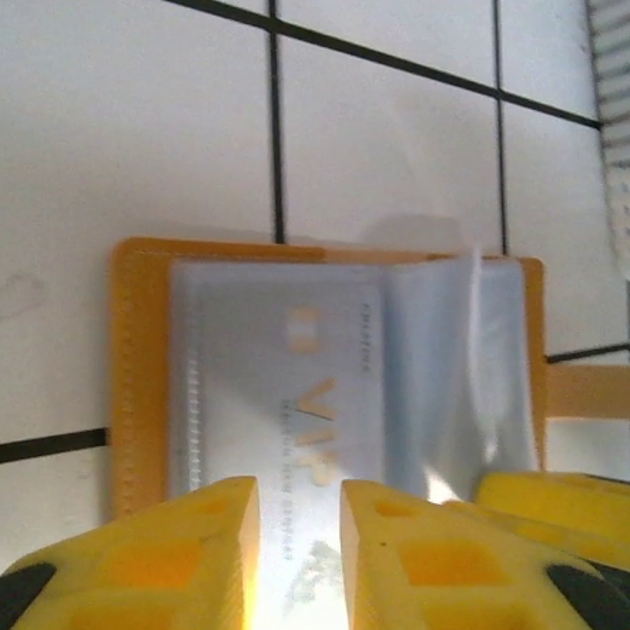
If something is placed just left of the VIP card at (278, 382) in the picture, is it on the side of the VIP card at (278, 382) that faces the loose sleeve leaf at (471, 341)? no
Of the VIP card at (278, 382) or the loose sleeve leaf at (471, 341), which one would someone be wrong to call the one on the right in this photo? the VIP card
